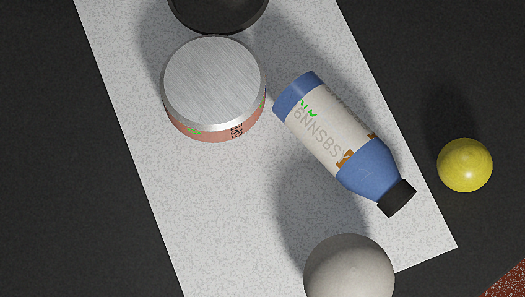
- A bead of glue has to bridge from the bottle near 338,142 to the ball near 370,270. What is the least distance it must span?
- 1 inch
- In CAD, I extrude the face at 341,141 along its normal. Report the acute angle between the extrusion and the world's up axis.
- 17 degrees
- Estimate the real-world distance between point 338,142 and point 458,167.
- 4 inches
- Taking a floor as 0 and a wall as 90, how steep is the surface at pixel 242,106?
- 0 degrees
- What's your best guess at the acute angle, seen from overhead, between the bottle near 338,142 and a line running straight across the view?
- 49 degrees
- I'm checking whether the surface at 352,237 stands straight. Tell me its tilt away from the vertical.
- 37 degrees
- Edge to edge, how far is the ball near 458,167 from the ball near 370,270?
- 3 inches
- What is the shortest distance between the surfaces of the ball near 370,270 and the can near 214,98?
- 4 inches
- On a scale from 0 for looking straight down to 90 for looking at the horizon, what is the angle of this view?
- 20 degrees
